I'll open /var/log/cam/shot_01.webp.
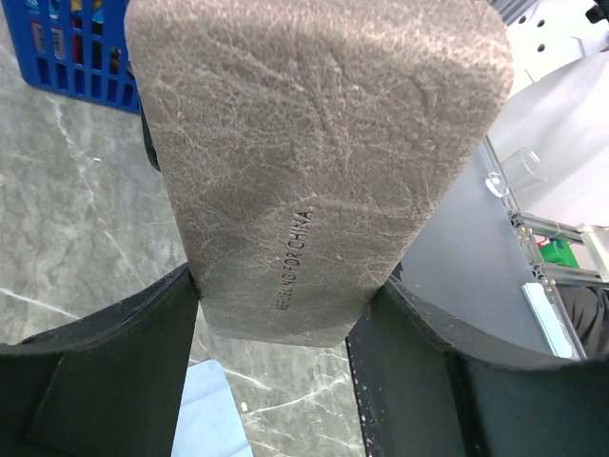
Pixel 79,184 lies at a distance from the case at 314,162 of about 365mm.
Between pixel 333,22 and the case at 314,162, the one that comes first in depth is pixel 333,22.
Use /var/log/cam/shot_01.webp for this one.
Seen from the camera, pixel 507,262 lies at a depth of 717mm.
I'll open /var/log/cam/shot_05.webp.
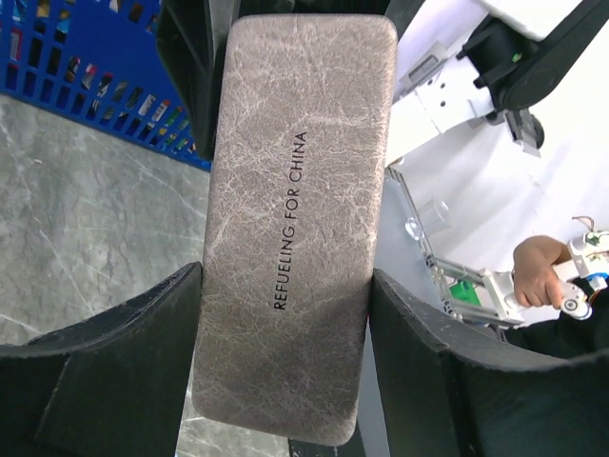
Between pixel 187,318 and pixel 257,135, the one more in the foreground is pixel 187,318.
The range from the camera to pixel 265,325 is 135mm.
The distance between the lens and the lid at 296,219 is 134mm.
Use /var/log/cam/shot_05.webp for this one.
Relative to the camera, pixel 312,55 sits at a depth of 132mm.
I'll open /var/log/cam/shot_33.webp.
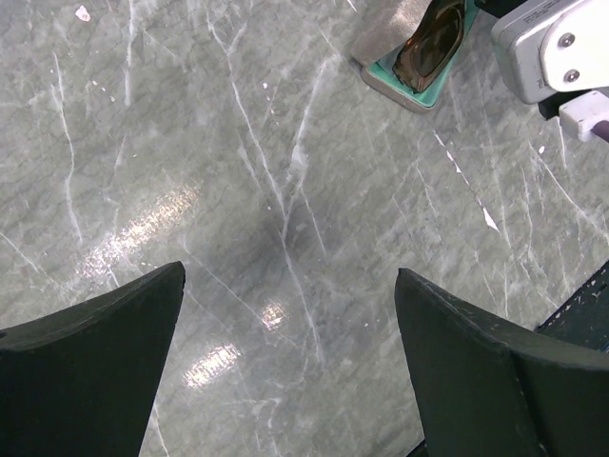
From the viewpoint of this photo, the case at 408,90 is 302mm away.
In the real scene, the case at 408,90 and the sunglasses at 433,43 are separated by 38mm, point to point.
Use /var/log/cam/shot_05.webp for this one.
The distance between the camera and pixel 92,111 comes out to 434mm.
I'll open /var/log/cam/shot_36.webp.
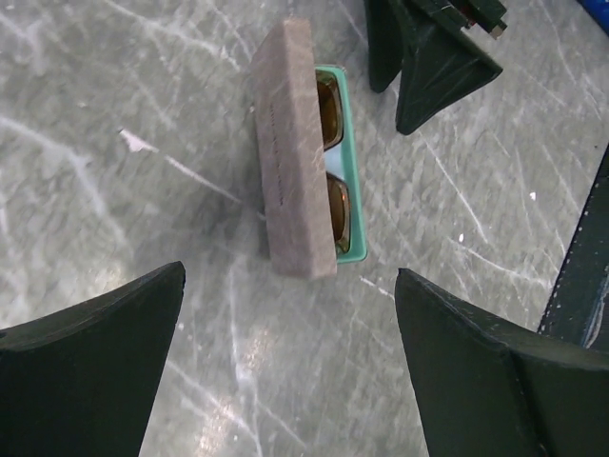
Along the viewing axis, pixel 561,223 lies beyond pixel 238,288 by 119mm.
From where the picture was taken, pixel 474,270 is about 361mm away.
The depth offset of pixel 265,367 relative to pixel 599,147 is -139mm.
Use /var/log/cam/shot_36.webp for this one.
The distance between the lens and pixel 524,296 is 382mm.
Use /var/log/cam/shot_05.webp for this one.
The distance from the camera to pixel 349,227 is 131mm.
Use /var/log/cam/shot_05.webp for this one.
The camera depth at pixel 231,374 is 134mm.
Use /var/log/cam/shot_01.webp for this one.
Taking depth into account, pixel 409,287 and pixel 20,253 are 460mm apart.
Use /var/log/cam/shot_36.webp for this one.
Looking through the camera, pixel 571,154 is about 413mm away.
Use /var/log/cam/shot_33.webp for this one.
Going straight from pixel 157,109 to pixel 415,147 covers 209mm.
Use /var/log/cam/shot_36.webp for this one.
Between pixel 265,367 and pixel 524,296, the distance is 277mm.
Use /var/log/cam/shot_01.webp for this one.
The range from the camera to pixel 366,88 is 63mm.
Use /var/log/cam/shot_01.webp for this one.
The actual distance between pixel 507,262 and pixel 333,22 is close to 773mm.
